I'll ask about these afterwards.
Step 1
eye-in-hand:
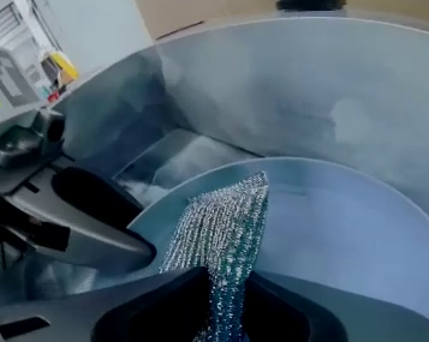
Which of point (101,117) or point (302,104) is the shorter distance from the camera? point (302,104)
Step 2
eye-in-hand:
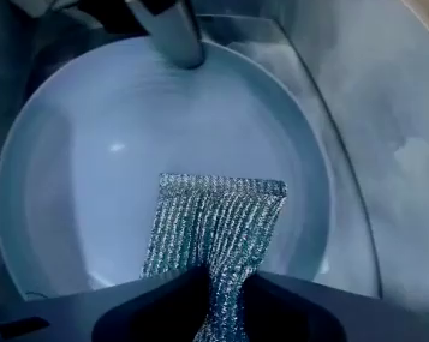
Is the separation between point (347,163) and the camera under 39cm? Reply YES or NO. YES.
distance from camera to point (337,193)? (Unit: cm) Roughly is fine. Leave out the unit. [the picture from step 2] 16
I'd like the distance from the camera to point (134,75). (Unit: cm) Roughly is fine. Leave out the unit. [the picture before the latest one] 22
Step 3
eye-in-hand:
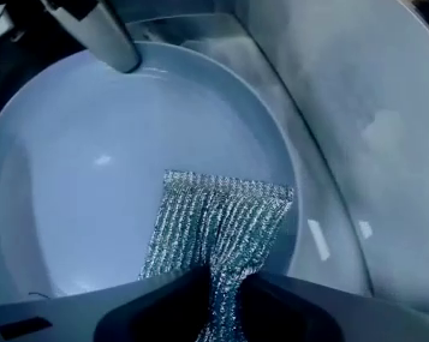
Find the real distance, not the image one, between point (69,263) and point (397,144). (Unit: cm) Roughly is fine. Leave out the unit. 25
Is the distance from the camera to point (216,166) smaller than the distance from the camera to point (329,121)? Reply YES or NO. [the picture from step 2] YES.
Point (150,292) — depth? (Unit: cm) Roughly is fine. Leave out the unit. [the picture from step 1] 7
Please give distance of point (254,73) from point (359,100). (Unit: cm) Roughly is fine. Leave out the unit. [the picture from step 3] 12
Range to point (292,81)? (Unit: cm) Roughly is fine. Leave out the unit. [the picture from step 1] 11
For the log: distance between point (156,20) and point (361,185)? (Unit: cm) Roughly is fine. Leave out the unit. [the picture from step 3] 30
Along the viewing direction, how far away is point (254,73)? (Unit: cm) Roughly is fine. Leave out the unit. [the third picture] 18
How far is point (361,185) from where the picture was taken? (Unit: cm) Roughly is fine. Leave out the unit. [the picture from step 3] 12
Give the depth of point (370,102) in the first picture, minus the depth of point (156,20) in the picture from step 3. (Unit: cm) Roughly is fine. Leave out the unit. -12
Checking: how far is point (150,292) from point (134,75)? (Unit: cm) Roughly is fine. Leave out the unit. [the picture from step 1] 25
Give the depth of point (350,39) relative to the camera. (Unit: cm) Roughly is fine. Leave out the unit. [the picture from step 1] 6
